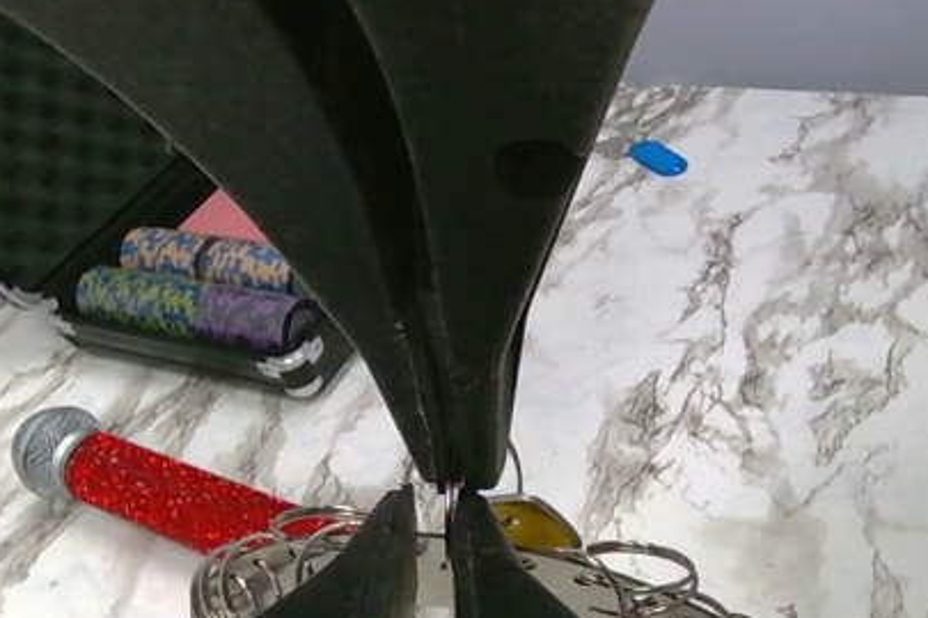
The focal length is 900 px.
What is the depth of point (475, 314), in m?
0.104
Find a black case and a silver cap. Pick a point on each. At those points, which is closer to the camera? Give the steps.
Black case: pixel (1, 143), depth ≈ 58.6 cm
Silver cap: pixel (46, 438), depth ≈ 47.3 cm
Depths: 47.3 < 58.6
Closer to the camera: silver cap
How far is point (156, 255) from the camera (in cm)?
58.4
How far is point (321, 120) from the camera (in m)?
0.074
